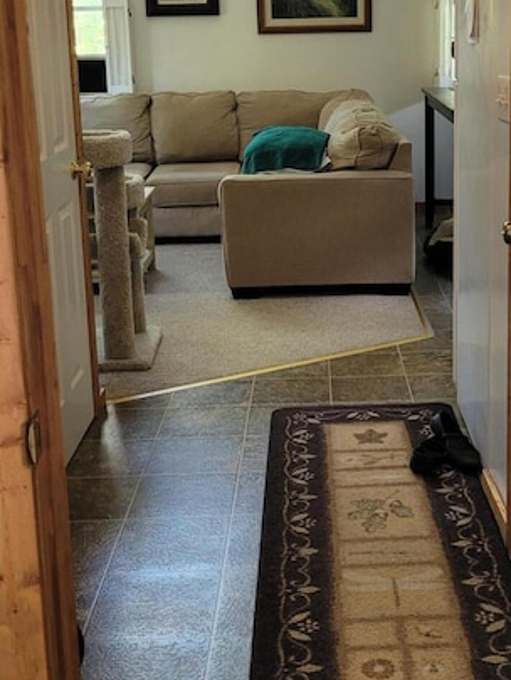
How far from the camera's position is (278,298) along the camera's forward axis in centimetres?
511

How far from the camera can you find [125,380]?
13.3ft

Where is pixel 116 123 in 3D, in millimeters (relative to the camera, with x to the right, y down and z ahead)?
(-950, -1489, 6755)

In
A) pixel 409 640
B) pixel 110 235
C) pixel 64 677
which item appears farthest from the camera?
pixel 110 235

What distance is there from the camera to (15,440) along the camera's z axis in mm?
1185

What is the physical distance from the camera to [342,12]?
6.88m

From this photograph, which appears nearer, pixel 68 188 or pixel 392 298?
pixel 68 188

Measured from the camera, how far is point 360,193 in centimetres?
490

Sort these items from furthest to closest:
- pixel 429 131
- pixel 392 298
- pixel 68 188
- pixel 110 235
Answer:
pixel 429 131 → pixel 392 298 → pixel 110 235 → pixel 68 188

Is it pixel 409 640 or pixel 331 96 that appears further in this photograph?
pixel 331 96

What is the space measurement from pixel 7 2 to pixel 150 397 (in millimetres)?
2836

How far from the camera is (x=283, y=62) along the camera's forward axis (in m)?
7.03

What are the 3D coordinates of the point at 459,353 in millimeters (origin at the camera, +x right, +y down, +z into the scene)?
(719, 45, 3486)

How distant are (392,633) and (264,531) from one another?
22.9 inches

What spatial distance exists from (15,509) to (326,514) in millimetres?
1802

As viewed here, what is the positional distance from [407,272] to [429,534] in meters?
2.41

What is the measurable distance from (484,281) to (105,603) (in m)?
1.36

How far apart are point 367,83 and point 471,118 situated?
4.25m

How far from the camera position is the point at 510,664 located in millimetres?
2209

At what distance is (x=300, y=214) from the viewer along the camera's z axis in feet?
16.2

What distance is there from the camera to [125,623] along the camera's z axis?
245 centimetres

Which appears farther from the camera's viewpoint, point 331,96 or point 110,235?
point 331,96

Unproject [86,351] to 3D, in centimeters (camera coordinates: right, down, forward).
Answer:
(-59, 3, 354)
